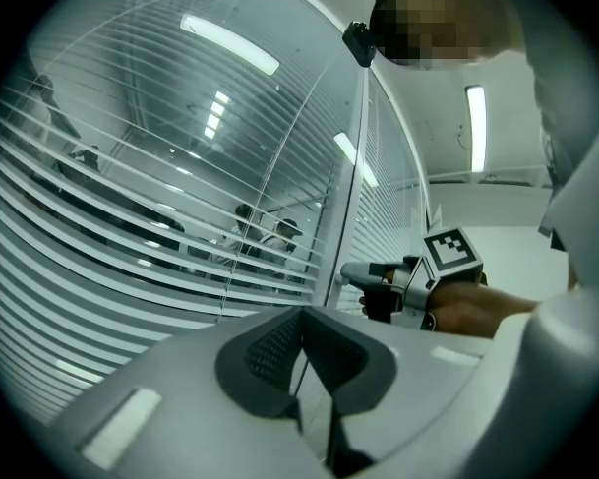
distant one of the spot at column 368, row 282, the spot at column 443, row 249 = The spot at column 368, row 282.
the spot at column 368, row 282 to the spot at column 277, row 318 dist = 0.165 m.
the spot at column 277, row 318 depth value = 0.068 m.
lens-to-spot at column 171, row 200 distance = 0.125 m.
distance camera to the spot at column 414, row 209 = 0.916 m.
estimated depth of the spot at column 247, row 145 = 0.177 m.
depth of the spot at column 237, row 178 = 0.173 m.
